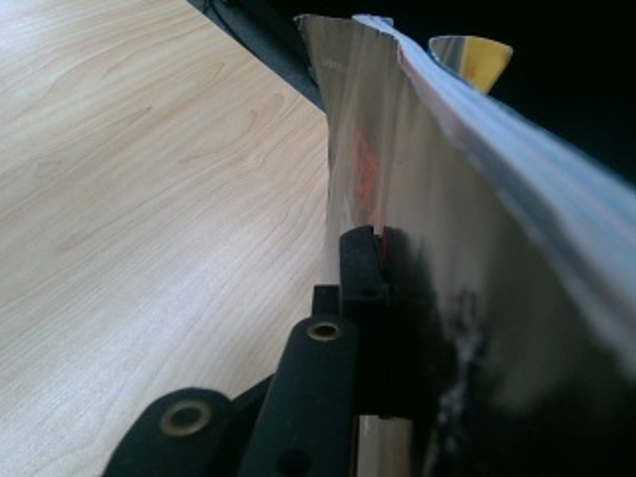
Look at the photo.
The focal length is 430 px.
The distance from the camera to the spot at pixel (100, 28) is 406mm.
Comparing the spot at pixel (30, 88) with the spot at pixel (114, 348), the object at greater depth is the spot at pixel (30, 88).
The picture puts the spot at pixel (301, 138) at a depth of 431mm.
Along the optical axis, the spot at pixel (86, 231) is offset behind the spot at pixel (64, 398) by 50mm.
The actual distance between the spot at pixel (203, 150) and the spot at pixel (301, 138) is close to 98mm.
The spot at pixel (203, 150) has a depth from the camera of 384mm.
